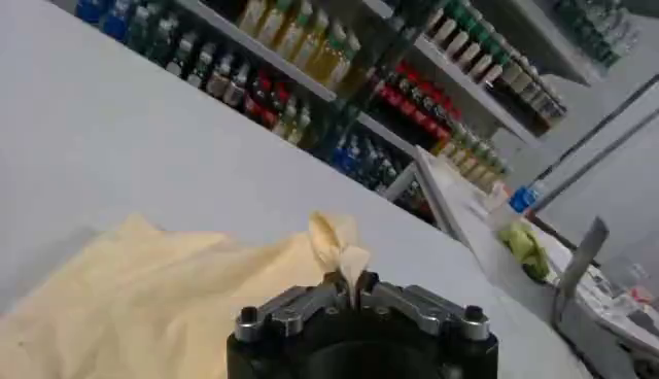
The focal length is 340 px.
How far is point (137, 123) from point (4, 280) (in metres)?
0.230

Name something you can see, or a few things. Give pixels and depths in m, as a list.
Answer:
- T-shirt (134, 288): 0.250 m

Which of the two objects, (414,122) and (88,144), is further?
(414,122)

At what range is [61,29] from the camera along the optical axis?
43.5 cm

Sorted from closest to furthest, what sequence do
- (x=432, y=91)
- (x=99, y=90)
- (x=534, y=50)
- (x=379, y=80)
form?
1. (x=99, y=90)
2. (x=379, y=80)
3. (x=432, y=91)
4. (x=534, y=50)

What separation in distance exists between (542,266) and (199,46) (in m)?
1.384

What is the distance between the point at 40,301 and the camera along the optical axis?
21.6cm

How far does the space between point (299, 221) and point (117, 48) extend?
35.9cm

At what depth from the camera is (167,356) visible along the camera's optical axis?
0.765 feet

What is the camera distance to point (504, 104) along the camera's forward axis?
1.537m

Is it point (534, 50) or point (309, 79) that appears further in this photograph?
point (534, 50)

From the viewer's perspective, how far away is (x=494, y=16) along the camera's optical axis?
5.001ft

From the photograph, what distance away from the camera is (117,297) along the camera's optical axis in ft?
0.788

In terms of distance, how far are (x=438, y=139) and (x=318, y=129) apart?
557 millimetres

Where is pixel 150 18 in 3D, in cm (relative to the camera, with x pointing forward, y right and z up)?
(112.8, -60.2, 58.9)

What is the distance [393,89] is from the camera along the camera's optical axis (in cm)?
138.0

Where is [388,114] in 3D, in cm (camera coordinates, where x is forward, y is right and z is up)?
(146.0, 25.0, 34.0)

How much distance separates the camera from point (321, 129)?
1.383m
